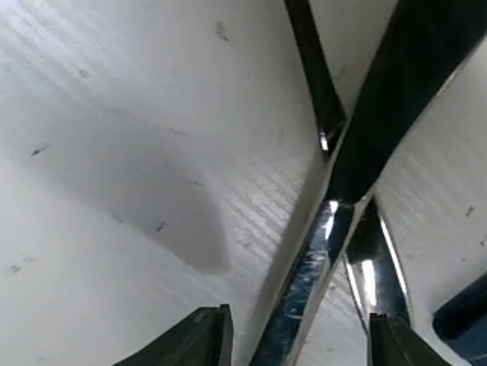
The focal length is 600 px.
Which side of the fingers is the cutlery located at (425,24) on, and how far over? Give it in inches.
right: 1.0
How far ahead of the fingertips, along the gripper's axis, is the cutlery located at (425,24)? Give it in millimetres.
26
